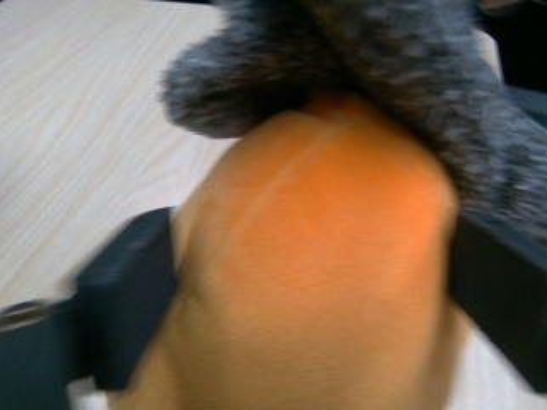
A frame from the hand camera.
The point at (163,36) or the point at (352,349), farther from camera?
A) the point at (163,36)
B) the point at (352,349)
A)
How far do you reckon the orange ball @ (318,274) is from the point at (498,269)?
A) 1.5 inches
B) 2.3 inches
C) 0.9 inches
A)
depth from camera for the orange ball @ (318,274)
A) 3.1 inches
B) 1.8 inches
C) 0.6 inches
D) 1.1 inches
A)
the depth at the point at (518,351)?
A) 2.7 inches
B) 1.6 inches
A)
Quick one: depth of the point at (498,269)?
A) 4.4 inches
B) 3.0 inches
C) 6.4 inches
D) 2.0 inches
B)
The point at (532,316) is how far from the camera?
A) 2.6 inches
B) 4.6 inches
A)
